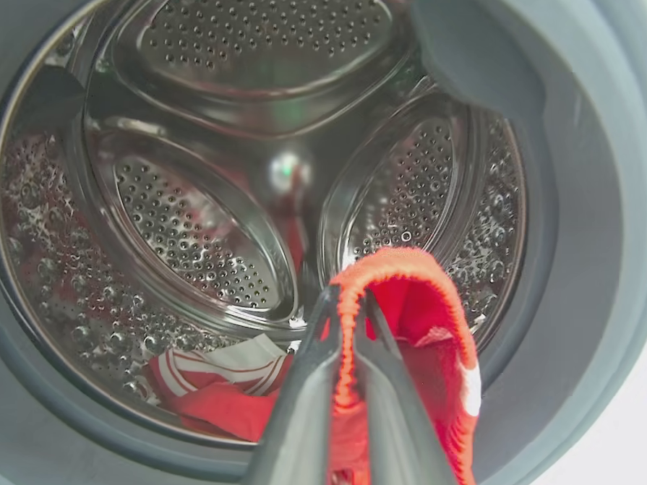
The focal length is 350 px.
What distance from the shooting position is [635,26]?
8.6 cm

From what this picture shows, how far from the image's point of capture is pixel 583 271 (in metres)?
0.127

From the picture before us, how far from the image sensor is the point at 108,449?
17.6 centimetres

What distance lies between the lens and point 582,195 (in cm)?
11.9

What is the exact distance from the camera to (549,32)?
0.318ft

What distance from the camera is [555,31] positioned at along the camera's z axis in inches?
3.78

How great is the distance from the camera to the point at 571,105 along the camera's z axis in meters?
0.107

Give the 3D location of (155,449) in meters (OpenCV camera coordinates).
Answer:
(-0.090, 0.111, 0.185)

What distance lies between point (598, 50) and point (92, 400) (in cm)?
26.7

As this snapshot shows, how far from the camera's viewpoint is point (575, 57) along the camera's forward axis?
9.7 centimetres

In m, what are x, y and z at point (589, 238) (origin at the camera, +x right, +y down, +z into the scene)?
(0.097, -0.002, 0.122)

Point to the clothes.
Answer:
[413,290]
